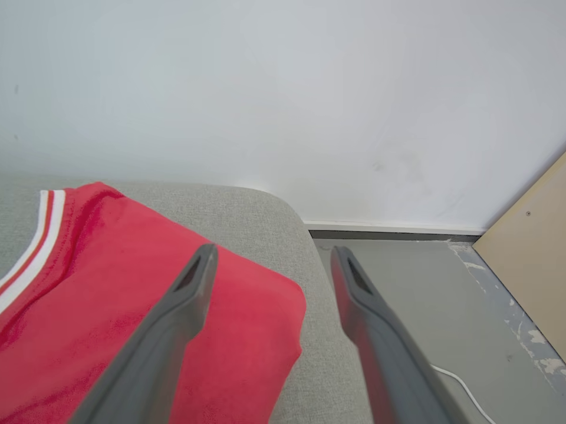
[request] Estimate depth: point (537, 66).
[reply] 66.4 centimetres
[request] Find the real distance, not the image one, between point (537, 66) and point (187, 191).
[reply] 84.3 centimetres
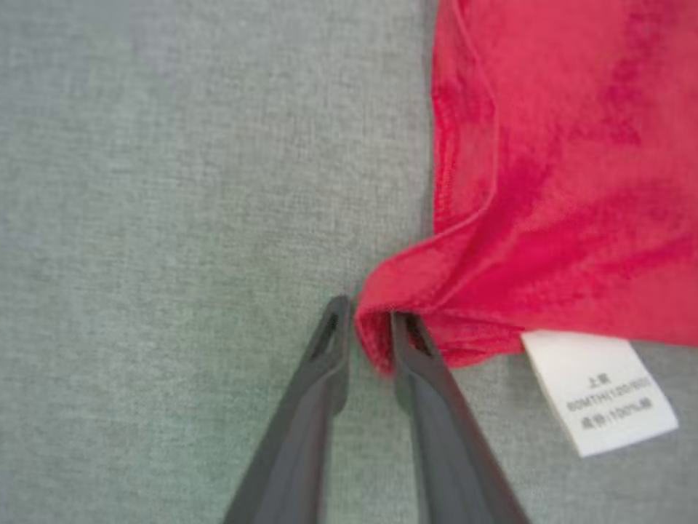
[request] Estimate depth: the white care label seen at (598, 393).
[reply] 9.4 centimetres
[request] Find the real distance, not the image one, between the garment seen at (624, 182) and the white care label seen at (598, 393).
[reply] 6.1 centimetres
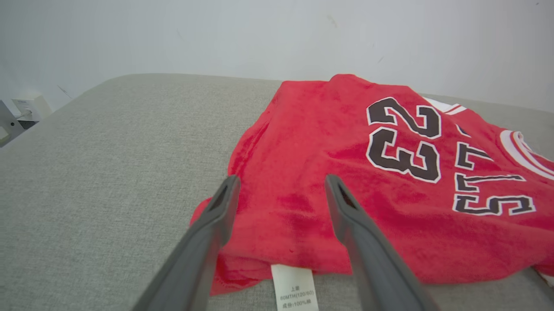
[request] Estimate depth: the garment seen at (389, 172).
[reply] 19.2 centimetres
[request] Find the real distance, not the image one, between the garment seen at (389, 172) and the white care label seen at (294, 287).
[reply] 12.5 centimetres
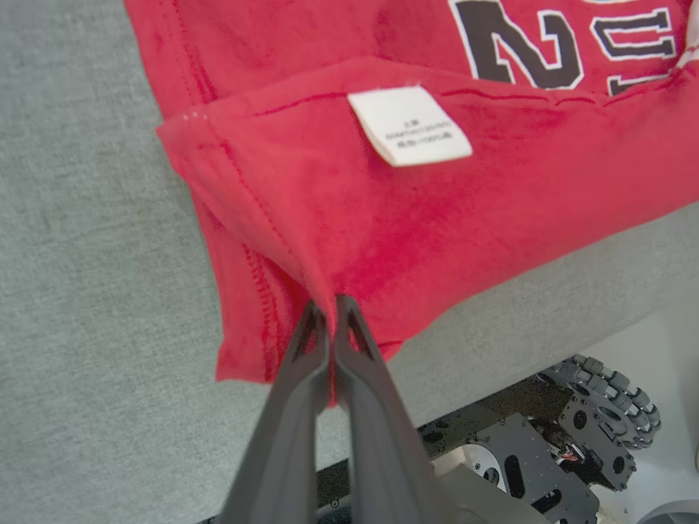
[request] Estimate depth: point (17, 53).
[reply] 10.3 centimetres
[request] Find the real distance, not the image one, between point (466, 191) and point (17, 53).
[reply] 16.6 centimetres
